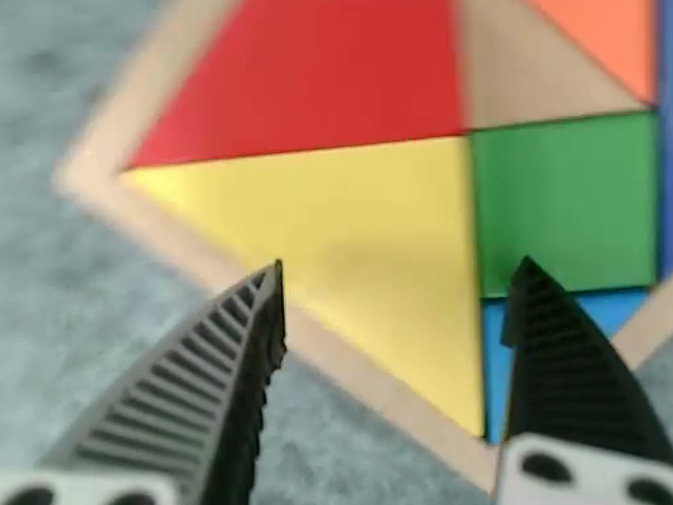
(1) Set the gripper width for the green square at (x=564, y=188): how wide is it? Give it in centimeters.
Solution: 3.6 cm
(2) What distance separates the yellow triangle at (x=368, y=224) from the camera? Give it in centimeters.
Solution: 12.3 cm
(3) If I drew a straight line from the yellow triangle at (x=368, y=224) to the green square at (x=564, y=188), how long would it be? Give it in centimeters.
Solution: 4.0 cm
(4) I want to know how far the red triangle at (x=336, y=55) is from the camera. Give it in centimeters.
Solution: 11.3 cm
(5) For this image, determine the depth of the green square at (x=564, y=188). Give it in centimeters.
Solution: 12.1 cm
